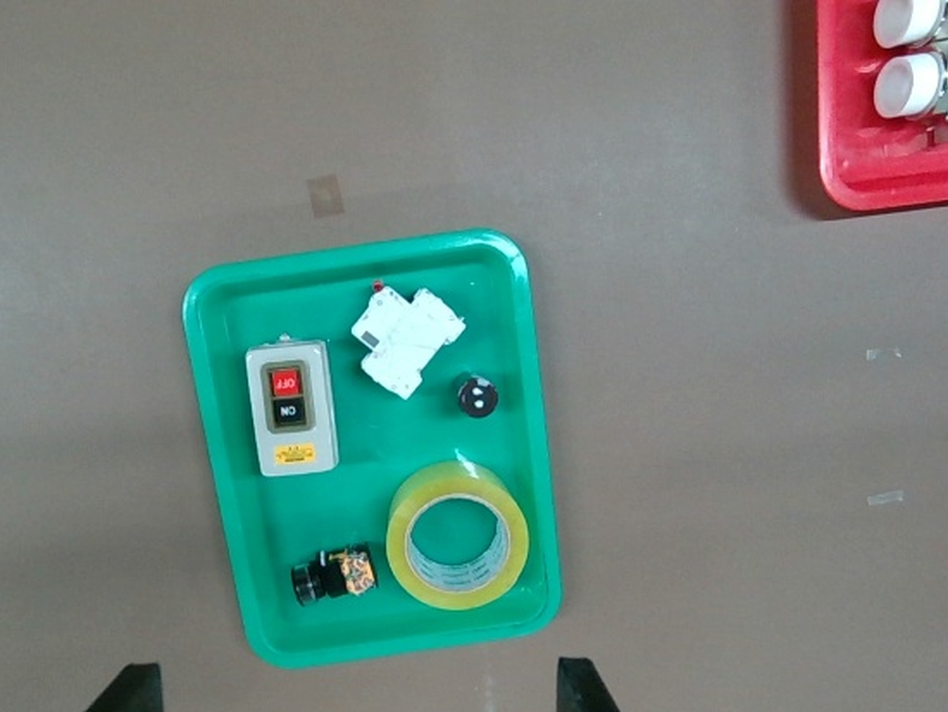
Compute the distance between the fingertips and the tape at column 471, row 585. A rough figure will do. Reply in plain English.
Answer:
I'd put it at 15 inches.
